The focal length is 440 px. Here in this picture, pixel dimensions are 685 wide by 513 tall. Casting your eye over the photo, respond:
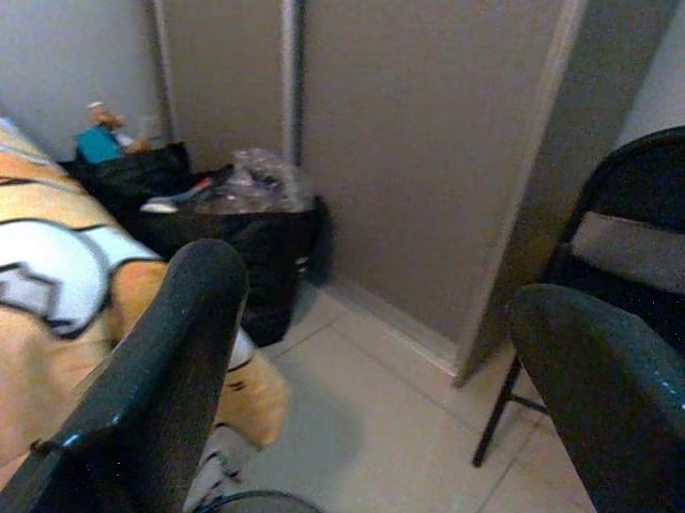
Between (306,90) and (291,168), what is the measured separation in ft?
0.666

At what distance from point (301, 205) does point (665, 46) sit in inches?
36.95

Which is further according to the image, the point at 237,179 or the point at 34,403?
the point at 237,179

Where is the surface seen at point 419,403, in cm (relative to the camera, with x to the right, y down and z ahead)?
(16.0, 32.9, 99.2)

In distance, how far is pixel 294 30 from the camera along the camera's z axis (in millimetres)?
1035

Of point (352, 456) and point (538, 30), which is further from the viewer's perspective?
point (352, 456)

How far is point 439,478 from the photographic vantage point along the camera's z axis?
2.828ft

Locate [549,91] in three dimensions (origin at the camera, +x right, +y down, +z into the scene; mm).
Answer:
(324, -270, 700)

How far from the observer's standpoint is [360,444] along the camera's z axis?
35.89 inches

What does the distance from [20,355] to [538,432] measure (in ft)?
3.117

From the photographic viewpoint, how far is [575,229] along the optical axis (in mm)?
727

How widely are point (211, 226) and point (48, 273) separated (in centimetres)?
65.5

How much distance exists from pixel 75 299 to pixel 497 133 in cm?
72.5

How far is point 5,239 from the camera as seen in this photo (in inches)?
14.65

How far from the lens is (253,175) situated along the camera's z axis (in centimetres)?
115.4

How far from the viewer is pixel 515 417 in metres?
0.970

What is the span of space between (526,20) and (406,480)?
85.5 cm

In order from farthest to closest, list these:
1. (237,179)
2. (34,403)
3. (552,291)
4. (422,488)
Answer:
1. (237,179)
2. (422,488)
3. (34,403)
4. (552,291)

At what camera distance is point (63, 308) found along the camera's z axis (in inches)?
14.29

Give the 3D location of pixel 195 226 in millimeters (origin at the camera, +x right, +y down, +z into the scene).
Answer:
(-357, -76, 1018)

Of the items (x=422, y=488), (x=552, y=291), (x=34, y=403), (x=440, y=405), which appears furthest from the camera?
(x=440, y=405)

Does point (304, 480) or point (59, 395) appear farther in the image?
point (304, 480)

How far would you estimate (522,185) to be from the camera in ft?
2.568
